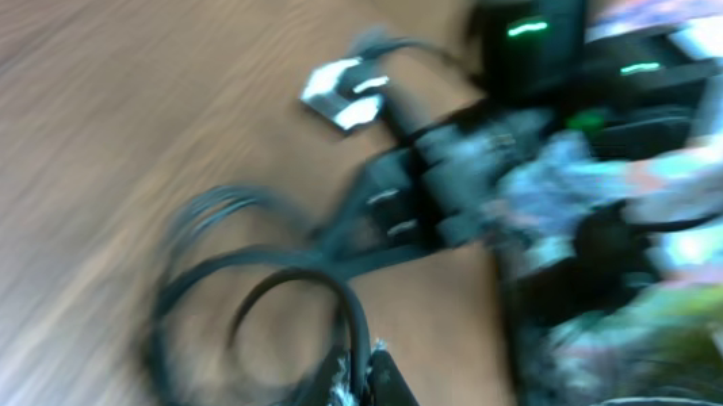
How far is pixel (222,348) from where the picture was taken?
0.263 metres

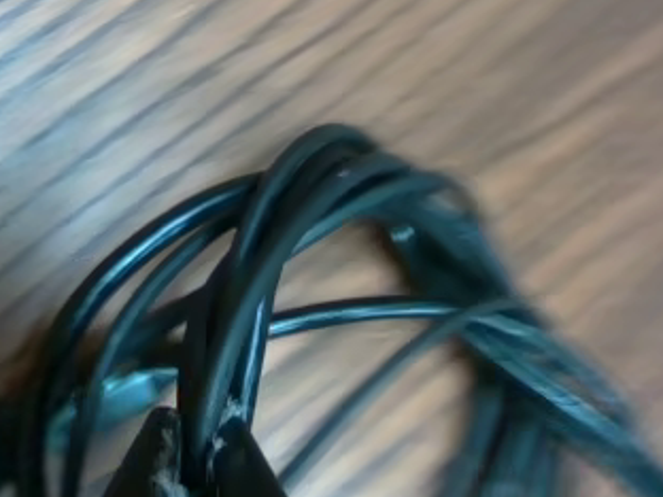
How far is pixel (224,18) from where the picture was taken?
0.142 metres

